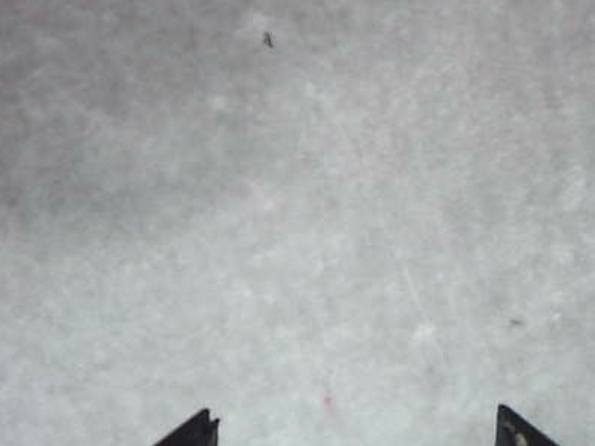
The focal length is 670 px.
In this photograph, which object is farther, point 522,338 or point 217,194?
point 522,338

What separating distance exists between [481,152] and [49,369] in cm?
14.4

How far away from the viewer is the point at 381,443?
0.746 ft

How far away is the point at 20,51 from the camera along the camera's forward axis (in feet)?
0.59

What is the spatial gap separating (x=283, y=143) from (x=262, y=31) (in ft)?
0.10

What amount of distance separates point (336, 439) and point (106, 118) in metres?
0.12

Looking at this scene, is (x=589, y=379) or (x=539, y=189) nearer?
(x=539, y=189)

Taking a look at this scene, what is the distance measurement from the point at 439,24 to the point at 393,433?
134mm

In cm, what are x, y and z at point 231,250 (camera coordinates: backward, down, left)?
(-20.2, 0.8, 1.9)

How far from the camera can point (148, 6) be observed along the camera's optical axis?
18.2 cm

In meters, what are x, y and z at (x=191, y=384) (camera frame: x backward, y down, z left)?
(-0.210, 0.050, 0.033)

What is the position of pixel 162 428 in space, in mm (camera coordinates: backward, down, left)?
(-212, 64, 42)

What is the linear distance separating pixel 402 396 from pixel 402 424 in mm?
11

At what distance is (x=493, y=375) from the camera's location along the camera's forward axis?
0.751ft

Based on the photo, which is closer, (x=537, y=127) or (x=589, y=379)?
(x=537, y=127)

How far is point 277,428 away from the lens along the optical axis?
219 millimetres

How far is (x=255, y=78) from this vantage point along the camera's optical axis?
7.51 inches

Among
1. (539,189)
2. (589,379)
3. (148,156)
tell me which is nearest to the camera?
(148,156)

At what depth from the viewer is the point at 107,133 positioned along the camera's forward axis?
0.19m

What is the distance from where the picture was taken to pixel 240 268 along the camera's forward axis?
0.20 meters

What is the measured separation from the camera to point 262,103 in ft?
0.63

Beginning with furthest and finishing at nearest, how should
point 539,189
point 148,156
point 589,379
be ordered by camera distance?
point 589,379 > point 539,189 > point 148,156

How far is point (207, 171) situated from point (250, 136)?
16 millimetres
